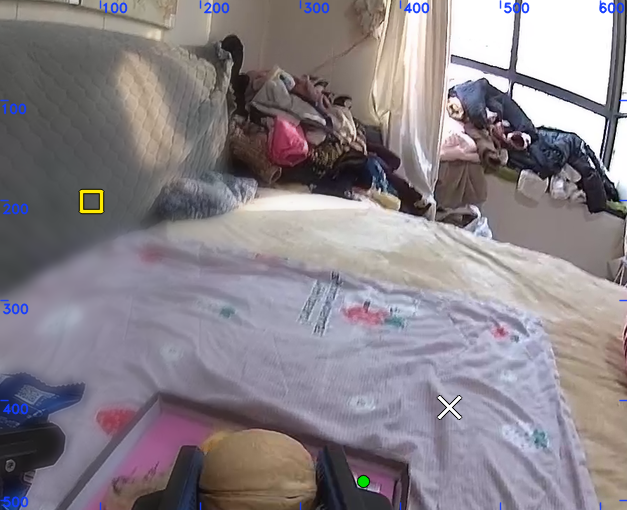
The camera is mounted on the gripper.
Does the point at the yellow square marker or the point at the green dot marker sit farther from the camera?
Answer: The point at the yellow square marker.
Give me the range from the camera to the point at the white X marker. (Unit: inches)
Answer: Roughly 21.2 in.
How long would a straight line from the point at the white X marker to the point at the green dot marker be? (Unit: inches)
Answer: Roughly 7.2 in.
